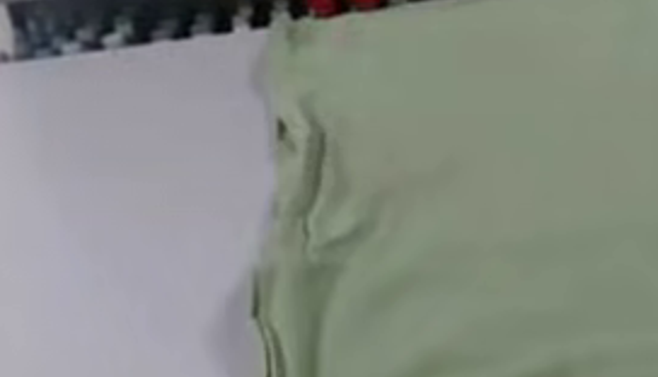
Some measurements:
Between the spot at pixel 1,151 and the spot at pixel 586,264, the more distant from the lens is the spot at pixel 1,151.
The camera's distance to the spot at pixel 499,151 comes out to 386 millimetres.
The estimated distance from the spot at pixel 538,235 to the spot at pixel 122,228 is 187 millimetres.
